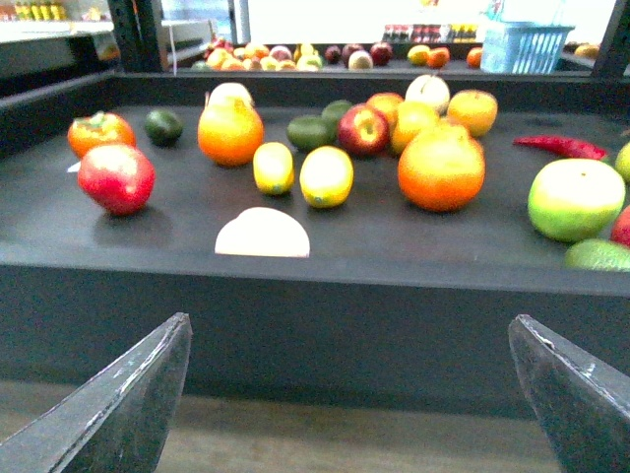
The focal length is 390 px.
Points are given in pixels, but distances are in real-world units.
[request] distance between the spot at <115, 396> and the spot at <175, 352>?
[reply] 0.022 m
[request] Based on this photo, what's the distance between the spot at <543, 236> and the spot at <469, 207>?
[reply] 0.091 m
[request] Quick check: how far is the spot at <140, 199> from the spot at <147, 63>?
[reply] 0.804 m
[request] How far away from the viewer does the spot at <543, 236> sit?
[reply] 0.407 m
